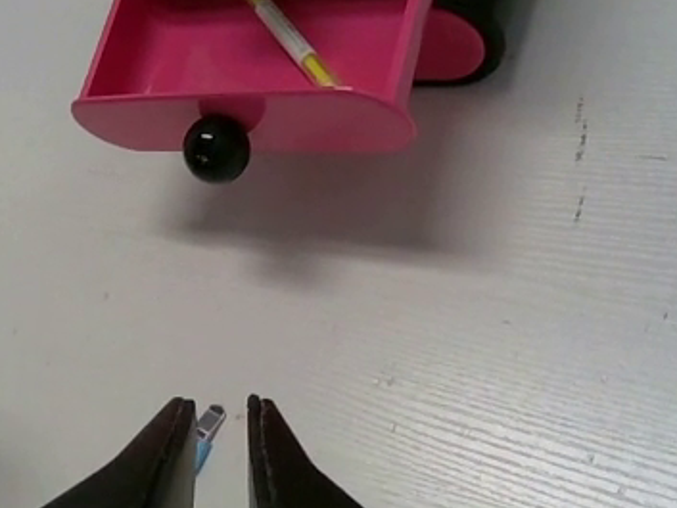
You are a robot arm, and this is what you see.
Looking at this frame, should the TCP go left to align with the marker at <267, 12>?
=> no
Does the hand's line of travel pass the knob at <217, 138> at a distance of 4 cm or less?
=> no
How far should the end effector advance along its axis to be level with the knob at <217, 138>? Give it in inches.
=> 7.6 in
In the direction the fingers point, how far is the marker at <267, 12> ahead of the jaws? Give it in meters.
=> 0.271 m
